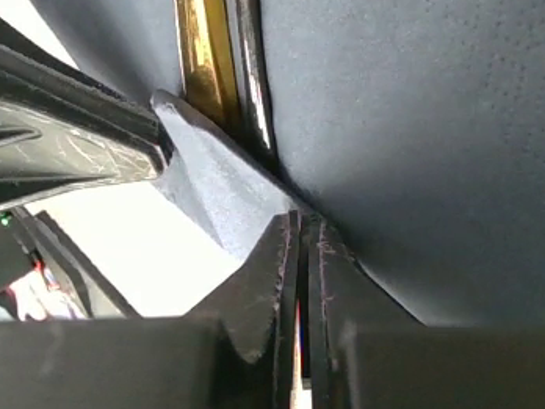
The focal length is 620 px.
[request] Let me know the depth of the surface at (364, 49). A rough figure will do.
[reply] ~10 centimetres
[request] Does the gap between the lens and the surface at (287, 207) exceed 7.5 centimetres?
[reply] yes
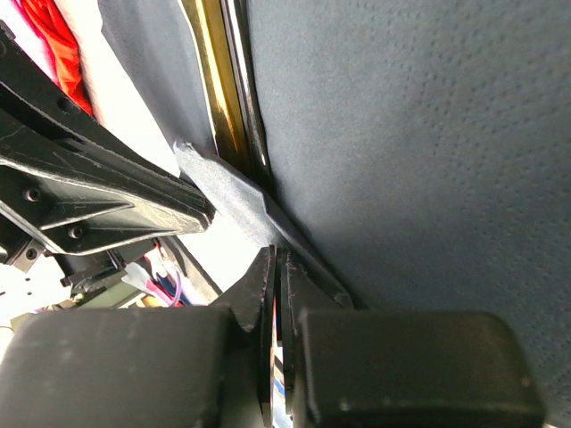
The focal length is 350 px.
[request] Let me know the depth of the surface at (103, 158). A rough figure will do.
[reply] ~16 centimetres
[request] Does the gap between the lens and the surface at (252, 179) exceed 8 centimetres?
[reply] yes
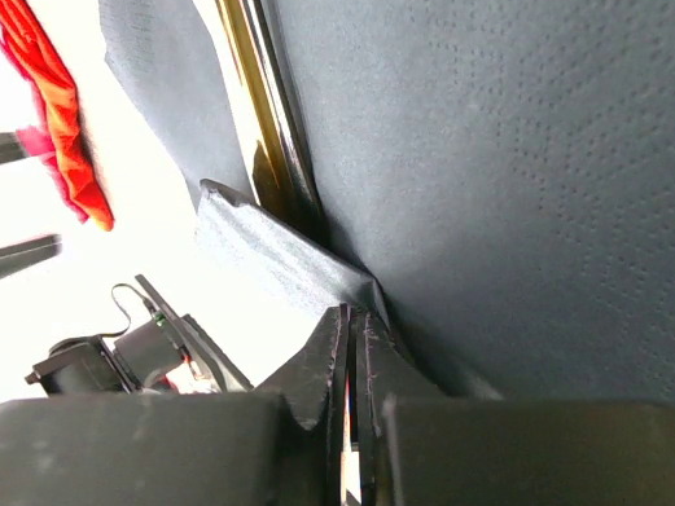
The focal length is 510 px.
[request] Let me know the depth of the surface at (204, 49). A rough figure will do.
[reply] ~15 centimetres
[request] Does the gap between the lens and the surface at (196, 373) exceed 100 centimetres?
[reply] no
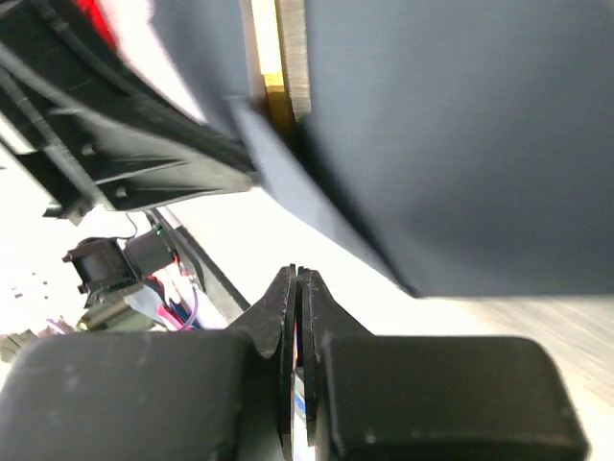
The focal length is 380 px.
[request] Let me know the depth of the surface at (456, 72). A rough figure will do.
[reply] ~9 centimetres
[request] Does the gap between the lens and the surface at (312, 181) exceed 30 centimetres?
[reply] no
